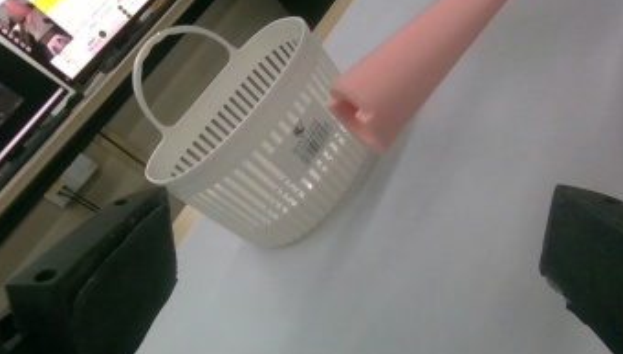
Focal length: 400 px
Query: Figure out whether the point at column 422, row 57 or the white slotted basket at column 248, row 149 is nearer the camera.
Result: Of the point at column 422, row 57 and the white slotted basket at column 248, row 149, the one nearer the lens is the point at column 422, row 57.
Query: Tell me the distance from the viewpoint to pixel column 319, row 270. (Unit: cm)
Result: Measured from the camera, pixel column 319, row 270 is 26.5 centimeters away.
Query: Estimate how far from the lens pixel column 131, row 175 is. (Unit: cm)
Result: Pixel column 131, row 175 is at a depth of 140.9 centimeters.
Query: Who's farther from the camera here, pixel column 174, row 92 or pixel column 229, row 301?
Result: Comparing pixel column 174, row 92 with pixel column 229, row 301, the object at greater depth is pixel column 174, row 92.
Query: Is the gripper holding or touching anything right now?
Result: Nothing that can be seen.
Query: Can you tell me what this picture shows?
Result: A tilted view from between two dark gripper fingers shows a white slotted plastic basket with a handle and a pink rod-like object on a pale surface, with lit screens in the background.
